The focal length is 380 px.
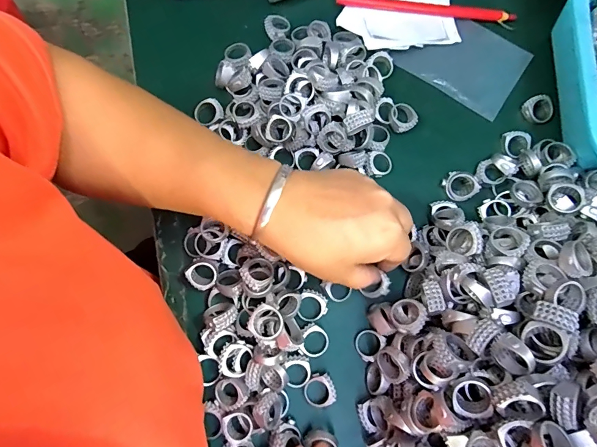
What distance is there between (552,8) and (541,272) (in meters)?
0.269

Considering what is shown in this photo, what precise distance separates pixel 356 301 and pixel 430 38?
24.6 cm

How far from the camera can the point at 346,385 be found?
29.6 centimetres

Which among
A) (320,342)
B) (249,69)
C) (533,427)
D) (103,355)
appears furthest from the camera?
(249,69)

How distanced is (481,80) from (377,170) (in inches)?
5.20

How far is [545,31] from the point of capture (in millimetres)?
355

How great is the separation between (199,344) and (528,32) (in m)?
0.403

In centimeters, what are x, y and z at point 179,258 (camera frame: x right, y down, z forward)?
(-9.7, 2.9, 31.4)

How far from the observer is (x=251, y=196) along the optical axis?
0.229 meters

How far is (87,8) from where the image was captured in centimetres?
127.7

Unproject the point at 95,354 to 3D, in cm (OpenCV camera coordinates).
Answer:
(-9.2, 5.9, 17.3)

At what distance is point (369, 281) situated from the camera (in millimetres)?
280

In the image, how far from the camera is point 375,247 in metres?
0.235

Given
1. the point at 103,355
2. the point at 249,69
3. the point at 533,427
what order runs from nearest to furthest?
the point at 103,355 < the point at 533,427 < the point at 249,69

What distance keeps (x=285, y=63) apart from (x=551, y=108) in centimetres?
23.7

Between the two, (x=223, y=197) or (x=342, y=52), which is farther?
(x=342, y=52)

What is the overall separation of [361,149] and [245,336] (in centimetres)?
17.8

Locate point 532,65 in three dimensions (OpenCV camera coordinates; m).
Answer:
(0.212, -0.143, 0.347)

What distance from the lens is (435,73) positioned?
34.8cm

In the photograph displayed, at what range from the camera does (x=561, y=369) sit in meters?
0.218

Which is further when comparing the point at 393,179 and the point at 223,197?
the point at 393,179

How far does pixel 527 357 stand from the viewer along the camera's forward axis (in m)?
0.221

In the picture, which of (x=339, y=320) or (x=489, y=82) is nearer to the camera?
(x=339, y=320)
